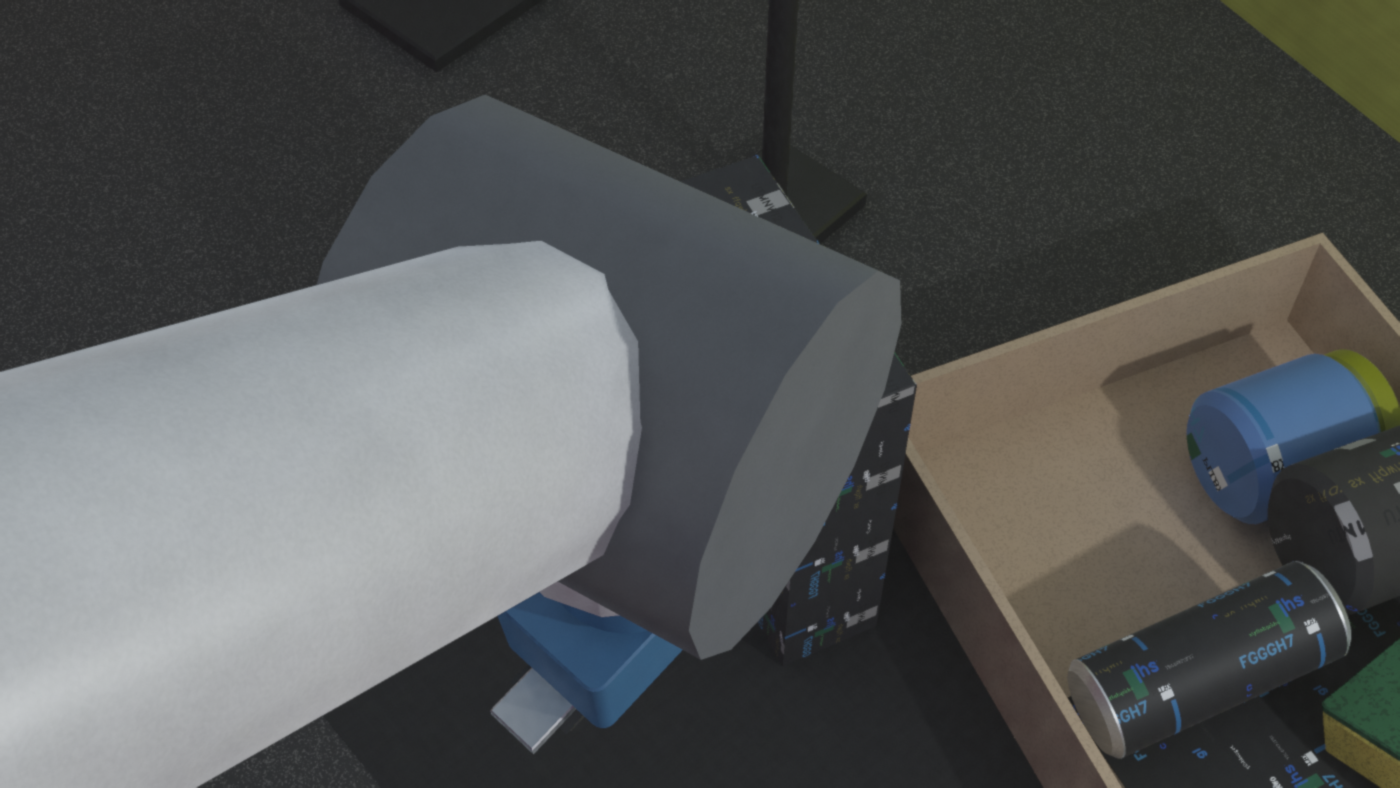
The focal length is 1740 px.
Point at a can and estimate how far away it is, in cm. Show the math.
Pixel: (1209, 658)
Edge pixels: (1080, 717), (1339, 599)
Span in the image = √((1339 - 1080)² + (717 - 599)²) = 285 px
True span ≈ 14.0 cm
Distance = focal length × true span / span in the image = 1740 × 14.0 / 285 = 85.5 cm
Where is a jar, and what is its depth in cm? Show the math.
Pixel: (1283, 424)
Edge pixels: (1200, 481), (1368, 361)
Span in the image = √((1368 - 1200)² + (481 - 361)²) = 206 px
True span ≈ 11.2 cm
Distance = focal length × true span / span in the image = 1740 × 11.2 / 206 = 94.6 cm
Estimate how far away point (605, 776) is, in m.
0.904
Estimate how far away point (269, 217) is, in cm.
113.9
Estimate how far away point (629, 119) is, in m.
1.194
